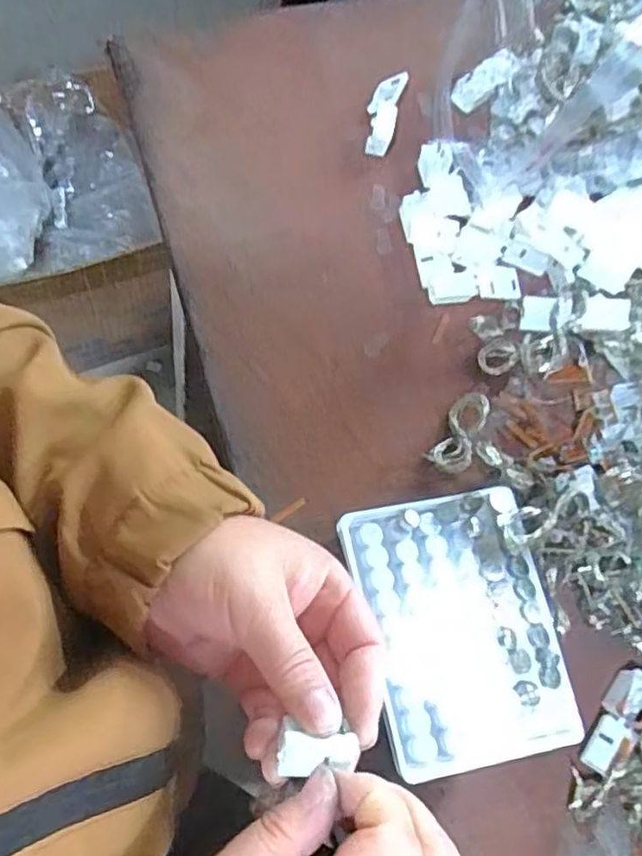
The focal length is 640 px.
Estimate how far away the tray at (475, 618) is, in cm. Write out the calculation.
Edge pixels: (427, 499), (493, 765)
Actual span ≈ 14.0 cm
Span in pixels = √((493 − 427)² + (765 − 499)²) = 274 px
Depth = focal length × actual span ÷ span in pixels = 640 × 14.0 ÷ 274 = 32.7 cm
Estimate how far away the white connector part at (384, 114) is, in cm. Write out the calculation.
Edge pixels: (401, 71), (378, 158)
Actual span ≈ 5.7 cm
Span in pixels = √((401 − 378)² + (158 − 71)²) = 90 px
Depth = focal length × actual span ÷ span in pixels = 640 × 5.7 ÷ 90 = 40.5 cm
